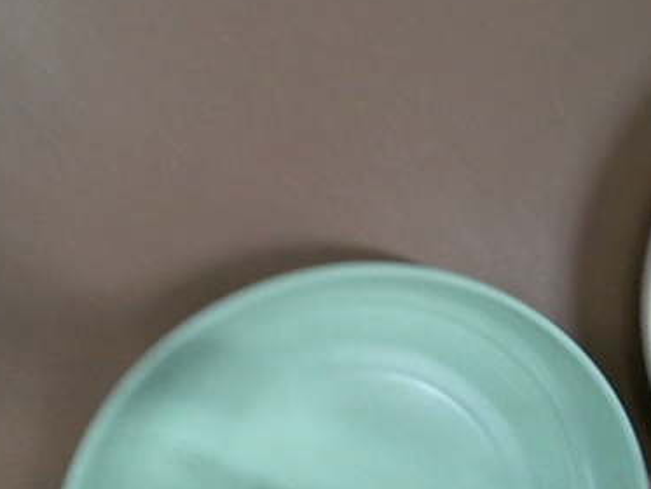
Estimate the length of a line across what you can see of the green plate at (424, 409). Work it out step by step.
Real span ≈ 18.9 cm
Edge pixels: (67, 475), (646, 475)
Span in pixels = 646 − 67 = 579 px
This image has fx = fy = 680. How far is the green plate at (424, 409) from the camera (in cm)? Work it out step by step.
Distance from the camera = focal length × real span / span in pixels = 680 × 18.9 / 579 = 22.2 cm
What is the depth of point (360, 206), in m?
0.229
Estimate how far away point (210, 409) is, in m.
0.225
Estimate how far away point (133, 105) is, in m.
0.216
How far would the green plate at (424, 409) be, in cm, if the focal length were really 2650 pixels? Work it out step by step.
Distance from the camera = focal length × real span / span in pixels = 2650 × 18.9 / 579 = 86.5 cm
